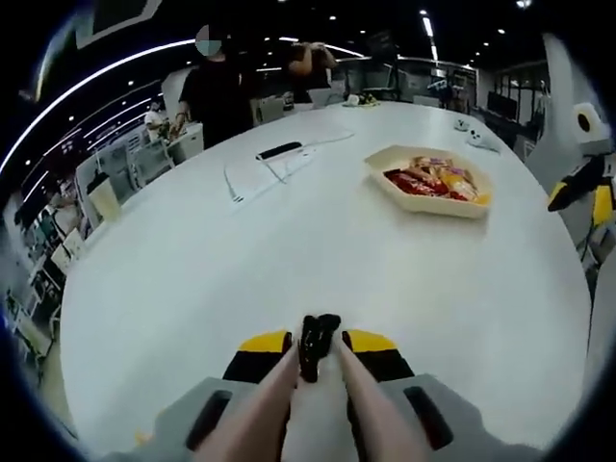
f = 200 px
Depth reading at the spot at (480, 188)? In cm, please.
23.8
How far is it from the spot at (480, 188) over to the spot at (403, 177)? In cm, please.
14.4
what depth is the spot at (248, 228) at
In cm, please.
24.8
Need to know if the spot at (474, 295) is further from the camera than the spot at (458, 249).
no
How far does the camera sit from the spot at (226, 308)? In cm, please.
16.4
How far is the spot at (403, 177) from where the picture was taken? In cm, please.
25.9
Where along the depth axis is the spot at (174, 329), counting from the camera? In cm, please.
14.7
